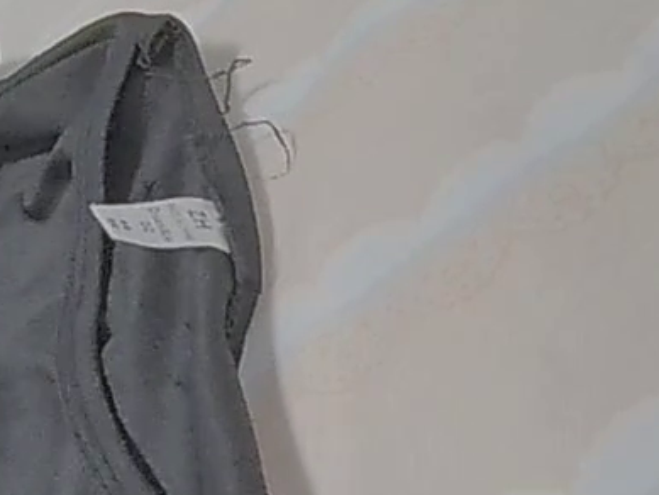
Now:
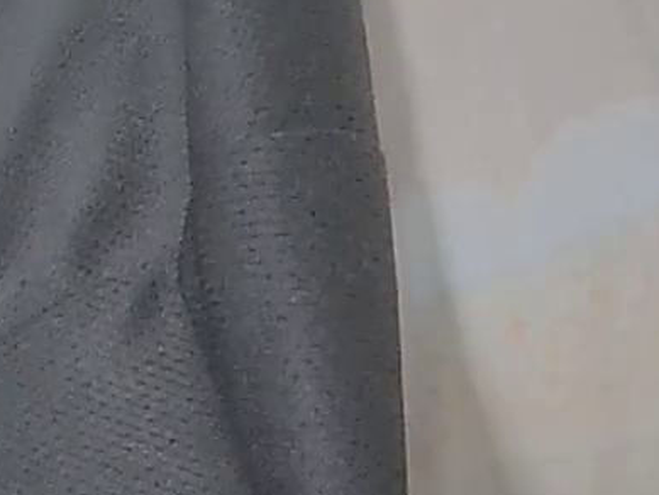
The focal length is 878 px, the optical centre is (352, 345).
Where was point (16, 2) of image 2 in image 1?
out of view
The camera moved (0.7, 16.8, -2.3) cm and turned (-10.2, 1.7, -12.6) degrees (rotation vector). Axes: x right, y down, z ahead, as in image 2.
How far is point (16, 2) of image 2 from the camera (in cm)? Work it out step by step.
In image 1: out of view, so can't triangulate
Depth by eye ≈ 17.7 cm
